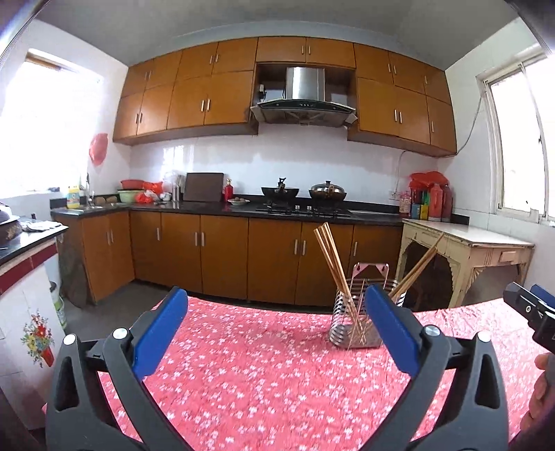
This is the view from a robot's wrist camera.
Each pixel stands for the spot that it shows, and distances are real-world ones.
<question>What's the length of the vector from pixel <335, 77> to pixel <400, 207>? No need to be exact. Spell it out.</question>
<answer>one hundred forty-four centimetres</answer>
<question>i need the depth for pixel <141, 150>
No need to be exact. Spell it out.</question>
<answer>two hundred nine centimetres</answer>
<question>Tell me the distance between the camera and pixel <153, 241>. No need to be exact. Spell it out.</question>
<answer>one hundred sixty-one centimetres</answer>
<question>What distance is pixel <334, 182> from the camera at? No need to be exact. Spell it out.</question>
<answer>one hundred ninety-seven centimetres</answer>
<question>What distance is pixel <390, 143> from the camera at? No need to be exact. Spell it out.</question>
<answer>one hundred seventy-five centimetres</answer>
